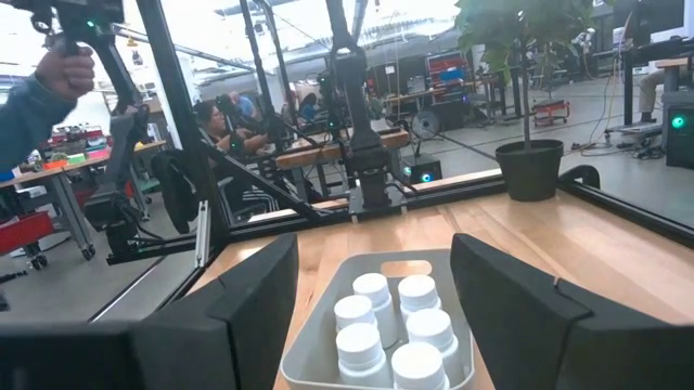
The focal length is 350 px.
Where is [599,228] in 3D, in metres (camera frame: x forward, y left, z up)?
(0.527, -0.381, -0.050)

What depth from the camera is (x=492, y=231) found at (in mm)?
592

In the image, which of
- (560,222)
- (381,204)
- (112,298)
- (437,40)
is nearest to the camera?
(560,222)

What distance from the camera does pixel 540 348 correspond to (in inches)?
2.58

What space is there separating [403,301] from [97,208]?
0.744 metres

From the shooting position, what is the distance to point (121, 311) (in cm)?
233.0

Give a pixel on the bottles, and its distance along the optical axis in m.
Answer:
[392, 324], 0.370 m

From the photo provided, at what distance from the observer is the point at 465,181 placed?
2.658 ft

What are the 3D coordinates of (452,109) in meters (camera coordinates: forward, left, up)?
(4.775, -1.436, 1.161)

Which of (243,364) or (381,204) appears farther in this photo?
(381,204)

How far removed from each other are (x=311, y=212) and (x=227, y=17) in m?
4.420

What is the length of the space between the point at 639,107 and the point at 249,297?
487.5 cm

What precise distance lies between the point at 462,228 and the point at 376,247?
15.6cm

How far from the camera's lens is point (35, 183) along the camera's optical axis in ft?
10.710

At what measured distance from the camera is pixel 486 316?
0.280 ft

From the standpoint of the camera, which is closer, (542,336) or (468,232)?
(542,336)

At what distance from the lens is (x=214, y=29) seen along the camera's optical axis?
4337mm

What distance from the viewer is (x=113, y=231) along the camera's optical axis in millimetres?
796
